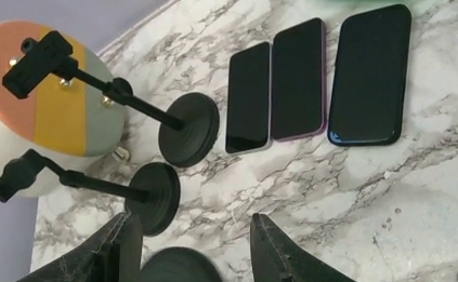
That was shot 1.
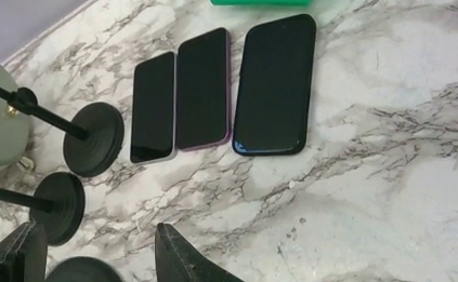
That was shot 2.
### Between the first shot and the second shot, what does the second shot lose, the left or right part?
left

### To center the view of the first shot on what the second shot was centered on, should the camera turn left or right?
right

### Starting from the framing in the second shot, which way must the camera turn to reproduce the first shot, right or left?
left

